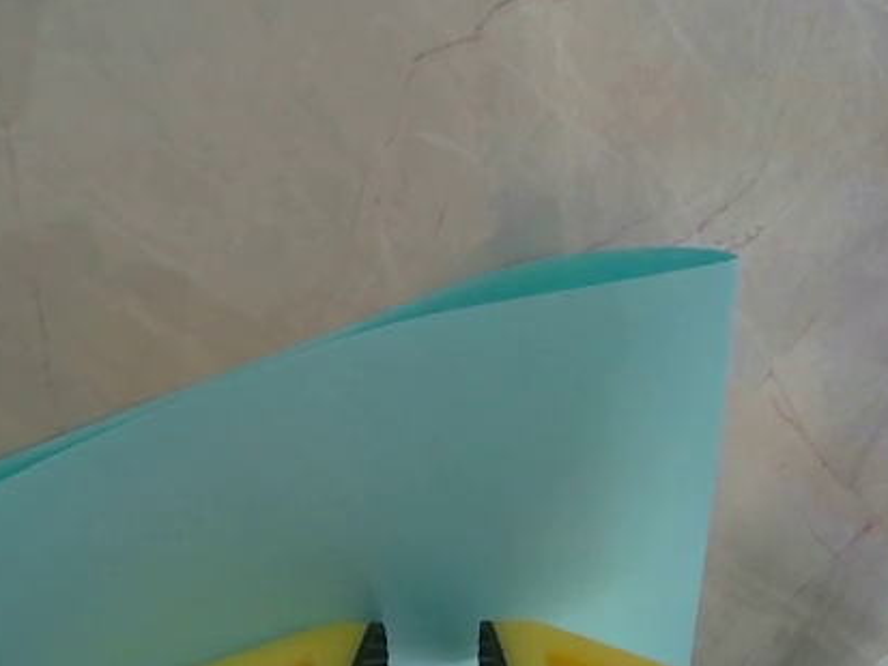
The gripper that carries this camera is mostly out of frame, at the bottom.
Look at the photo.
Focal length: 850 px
Query: tool tip to the paper at (491, 452), in tool frame
Give it in inches. A rough figure will do.
Result: 0 right; 1 up; 0 forward
